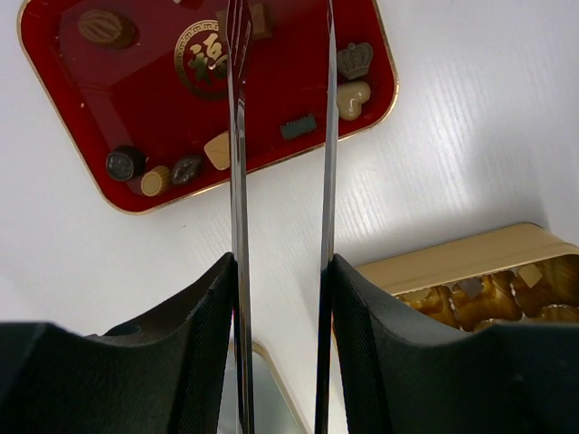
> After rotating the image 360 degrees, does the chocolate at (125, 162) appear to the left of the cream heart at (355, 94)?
yes
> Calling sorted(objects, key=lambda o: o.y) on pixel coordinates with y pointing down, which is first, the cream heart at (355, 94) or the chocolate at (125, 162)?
the cream heart
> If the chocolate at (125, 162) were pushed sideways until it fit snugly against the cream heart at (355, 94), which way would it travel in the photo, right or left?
right
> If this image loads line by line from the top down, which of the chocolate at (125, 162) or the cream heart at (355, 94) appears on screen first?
the cream heart
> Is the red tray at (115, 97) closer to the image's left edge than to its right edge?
yes
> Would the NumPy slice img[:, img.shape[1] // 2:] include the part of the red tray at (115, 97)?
no
